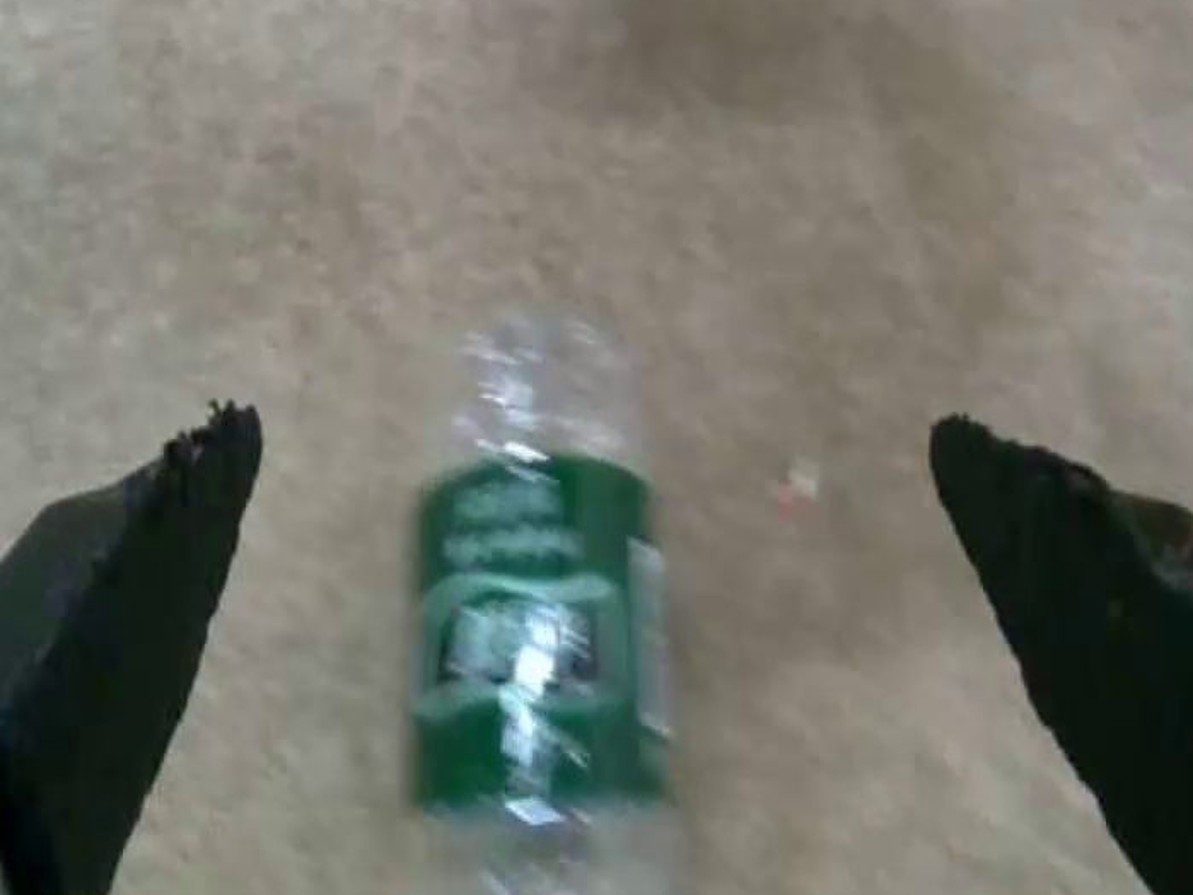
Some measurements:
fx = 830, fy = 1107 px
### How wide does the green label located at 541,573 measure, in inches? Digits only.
2.2

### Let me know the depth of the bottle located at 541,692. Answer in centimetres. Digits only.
18.1

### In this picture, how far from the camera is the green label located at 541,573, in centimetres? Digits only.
18.8

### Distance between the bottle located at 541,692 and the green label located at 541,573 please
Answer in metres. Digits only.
0.020

